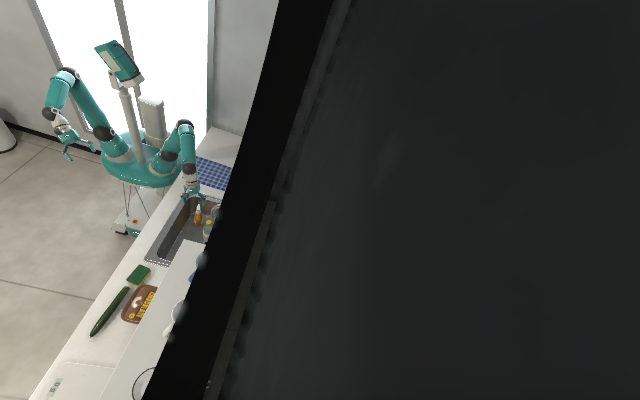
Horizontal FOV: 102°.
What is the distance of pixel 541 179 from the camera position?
0.10 m

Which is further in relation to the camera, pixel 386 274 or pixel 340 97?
pixel 340 97

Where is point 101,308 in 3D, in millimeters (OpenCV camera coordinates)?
(-1032, 512, 1237)

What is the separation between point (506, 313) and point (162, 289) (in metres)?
0.97

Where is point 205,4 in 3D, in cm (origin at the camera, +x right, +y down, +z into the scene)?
(-67.1, -114.5, 153.4)

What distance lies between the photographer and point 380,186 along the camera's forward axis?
0.828 ft

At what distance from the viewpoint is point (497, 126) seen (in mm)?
132

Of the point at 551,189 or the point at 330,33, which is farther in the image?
the point at 330,33

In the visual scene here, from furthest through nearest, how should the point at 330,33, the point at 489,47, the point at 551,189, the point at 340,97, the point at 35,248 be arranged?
the point at 35,248 > the point at 330,33 > the point at 340,97 > the point at 489,47 > the point at 551,189

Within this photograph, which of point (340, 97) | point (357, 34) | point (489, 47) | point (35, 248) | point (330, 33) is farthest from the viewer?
point (35, 248)

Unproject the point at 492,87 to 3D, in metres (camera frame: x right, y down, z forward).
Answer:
(0.096, -0.062, 0.145)

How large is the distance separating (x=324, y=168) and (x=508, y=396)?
52.6 centimetres

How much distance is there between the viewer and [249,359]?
815 millimetres

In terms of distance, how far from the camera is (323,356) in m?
0.26

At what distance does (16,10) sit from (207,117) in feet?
4.16

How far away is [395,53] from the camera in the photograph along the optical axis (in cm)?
34.3

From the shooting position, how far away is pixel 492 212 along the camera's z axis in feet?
0.39

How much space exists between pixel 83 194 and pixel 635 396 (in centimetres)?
321.9

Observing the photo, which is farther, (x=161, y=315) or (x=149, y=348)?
(x=161, y=315)

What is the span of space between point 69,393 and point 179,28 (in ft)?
6.40

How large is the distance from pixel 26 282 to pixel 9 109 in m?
1.62

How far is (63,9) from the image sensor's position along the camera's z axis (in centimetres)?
165.0

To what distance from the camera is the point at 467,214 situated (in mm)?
133
